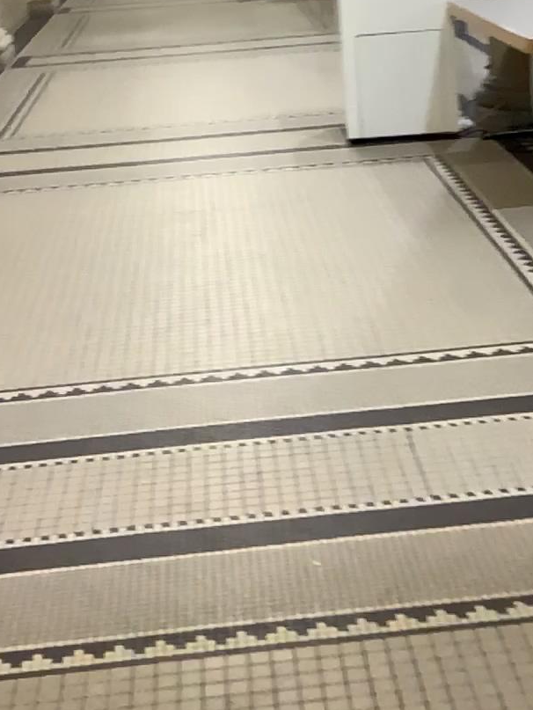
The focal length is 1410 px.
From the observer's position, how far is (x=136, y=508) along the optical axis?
345cm

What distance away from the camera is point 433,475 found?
3.49 meters

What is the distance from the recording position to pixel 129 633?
2.91 meters

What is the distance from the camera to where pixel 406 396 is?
399cm
